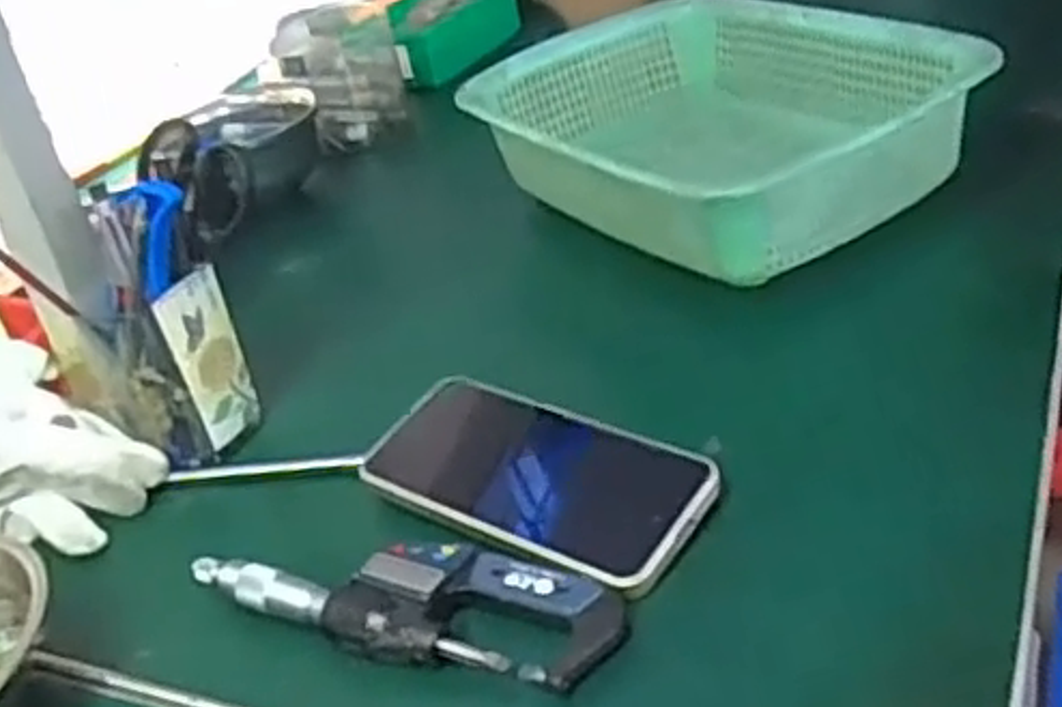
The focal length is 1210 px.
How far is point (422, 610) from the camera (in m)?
0.48
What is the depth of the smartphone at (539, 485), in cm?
52.5
